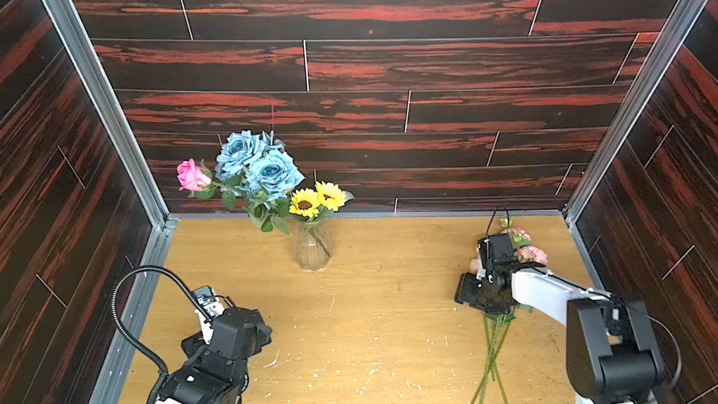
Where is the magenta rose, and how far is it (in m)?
(191, 177), 0.744 m
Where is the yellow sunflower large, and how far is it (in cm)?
(304, 202), 97.4 cm
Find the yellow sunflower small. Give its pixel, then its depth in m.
(331, 195), 0.960 m
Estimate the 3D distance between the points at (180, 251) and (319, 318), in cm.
43.8
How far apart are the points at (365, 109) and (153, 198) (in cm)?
63.1
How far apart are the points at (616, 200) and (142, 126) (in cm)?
116.9
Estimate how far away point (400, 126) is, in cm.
102.1
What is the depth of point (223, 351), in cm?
60.1
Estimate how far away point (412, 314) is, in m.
1.028
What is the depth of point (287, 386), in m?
0.916
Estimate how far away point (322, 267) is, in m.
1.101
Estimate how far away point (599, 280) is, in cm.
114.0
